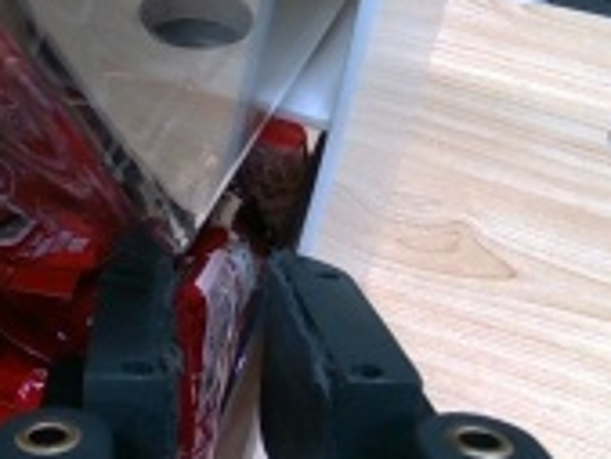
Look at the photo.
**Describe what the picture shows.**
Two dark gripper fingers reach around a red and white packet beside a clear plastic panel with a round hole, with more shiny red packaging on the left and a light wood-grain surface on the right.

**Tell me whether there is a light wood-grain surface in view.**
Yes, there is.

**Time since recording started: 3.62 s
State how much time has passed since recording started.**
3.62 seconds have passed since recording started.

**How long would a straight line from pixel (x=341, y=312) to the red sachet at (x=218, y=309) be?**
Approx. 1.4 centimetres.

